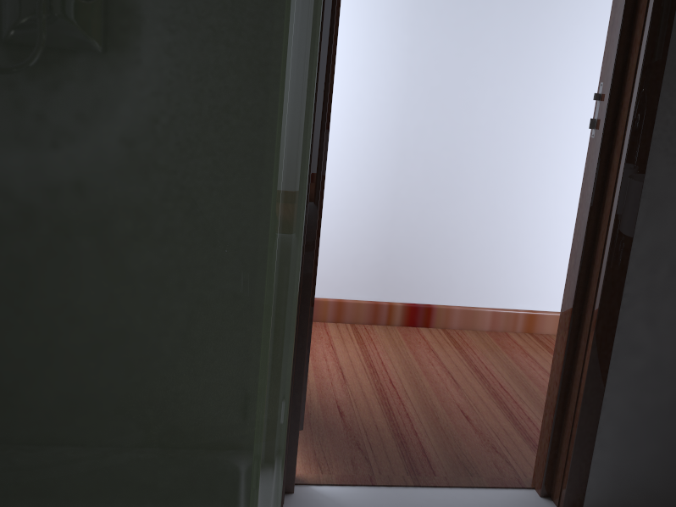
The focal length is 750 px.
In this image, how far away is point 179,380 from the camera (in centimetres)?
101

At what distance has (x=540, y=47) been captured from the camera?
329cm

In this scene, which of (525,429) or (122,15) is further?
(525,429)

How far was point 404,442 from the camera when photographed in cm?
230

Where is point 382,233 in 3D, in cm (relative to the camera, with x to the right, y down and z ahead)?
(20, -9, 340)

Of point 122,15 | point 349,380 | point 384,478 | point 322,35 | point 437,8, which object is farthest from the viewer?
point 437,8

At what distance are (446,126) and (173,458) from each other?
2.54m

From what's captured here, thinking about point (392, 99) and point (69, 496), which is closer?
point (69, 496)

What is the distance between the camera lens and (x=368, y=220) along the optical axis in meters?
3.38

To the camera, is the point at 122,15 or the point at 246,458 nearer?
the point at 122,15

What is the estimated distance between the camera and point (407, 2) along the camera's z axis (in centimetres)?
319

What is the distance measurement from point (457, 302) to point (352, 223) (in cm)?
63

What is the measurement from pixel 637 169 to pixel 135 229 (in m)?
1.30

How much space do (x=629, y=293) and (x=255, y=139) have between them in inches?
49.9

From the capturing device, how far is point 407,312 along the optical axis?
3.47 meters

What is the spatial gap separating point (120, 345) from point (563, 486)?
1.43m

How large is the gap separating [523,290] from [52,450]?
2.82 meters

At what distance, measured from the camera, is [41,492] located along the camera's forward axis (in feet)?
3.35

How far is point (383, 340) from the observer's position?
3261mm

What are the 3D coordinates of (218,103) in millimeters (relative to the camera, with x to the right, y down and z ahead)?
(-146, -184, 934)

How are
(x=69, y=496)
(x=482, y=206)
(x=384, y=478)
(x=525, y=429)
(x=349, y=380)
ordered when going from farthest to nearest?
(x=482, y=206) → (x=349, y=380) → (x=525, y=429) → (x=384, y=478) → (x=69, y=496)

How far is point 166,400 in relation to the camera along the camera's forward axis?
101 cm

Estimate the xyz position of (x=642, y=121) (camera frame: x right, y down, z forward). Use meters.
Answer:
(0.72, -0.31, 1.77)
